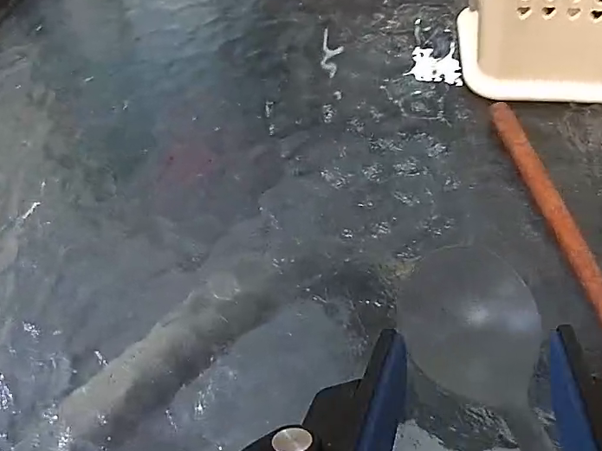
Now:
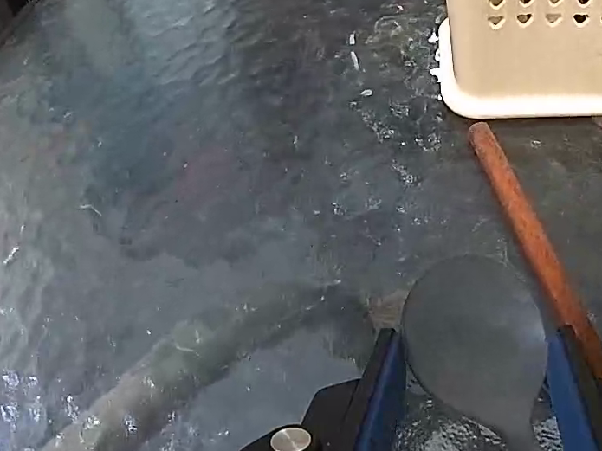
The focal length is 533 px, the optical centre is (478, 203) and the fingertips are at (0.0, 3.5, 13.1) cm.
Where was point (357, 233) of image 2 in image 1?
[373, 203]
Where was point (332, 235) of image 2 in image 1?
[346, 206]
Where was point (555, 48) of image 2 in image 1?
[572, 39]
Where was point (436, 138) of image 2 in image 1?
[459, 116]
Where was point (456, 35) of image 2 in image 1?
[483, 24]
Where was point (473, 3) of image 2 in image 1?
out of view
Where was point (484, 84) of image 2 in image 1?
[506, 69]
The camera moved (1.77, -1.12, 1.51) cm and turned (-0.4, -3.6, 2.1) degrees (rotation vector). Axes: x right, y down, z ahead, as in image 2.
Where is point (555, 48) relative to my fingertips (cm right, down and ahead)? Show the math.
In image 1: (572, 39)
Lens distortion: small
With the camera's turn undone = (572, 39) rotated by (0.4, 3.6, -2.1) degrees = (601, 29)
Parallax in x = 601 - 555 = 46 px
Pixels from centre = 601 - 478 = 123 px
Depth = (focal length * move right - pixels from centre * move ahead) / parallax = (533 * 1.77 - 123 * 1.51) / 46 = (943.41 - 185.73) / 46 = 757.68 / 46 = 16.5 cm
Right of the camera ~ 2.5 cm
Down from the camera ~ -5.0 cm
Offset = (right, down, depth) - fingertips = (2.5, -5.0, 16.5) - (0.0, 3.5, 13.1) = (2.5, -8.5, 3.4) cm
Between the fingers? no
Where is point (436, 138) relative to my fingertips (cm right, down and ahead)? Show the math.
In image 1: (459, 116)
Lens distortion: small
With the camera's turn undone = (459, 116) rotated by (0.4, 3.6, -2.1) degrees = (489, 112)
Parallax in x = 489 - 436 = 53 px
Pixels from centre = 489 - 478 = 11 px
Depth = (focal length * move right - pixels from centre * move ahead) / parallax = (533 * 1.77 - 11 * 1.51) / 53 = (943.41 - 16.61) / 53 = 926.8 / 53 = 17.5 cm
Right of the camera = (x - centre x) * depth / focal length = (436 - 478) * 17.5 / 533 = -1.4 cm
Down from the camera = (y - centre y) * depth / focal length = (138 - 203) * 17.5 / 533 = -2.1 cm
Offset = (right, down, depth) - fingertips = (-1.4, -2.1, 17.5) - (0.0, 3.5, 13.1) = (-1.4, -5.6, 4.4) cm
Between the fingers? no
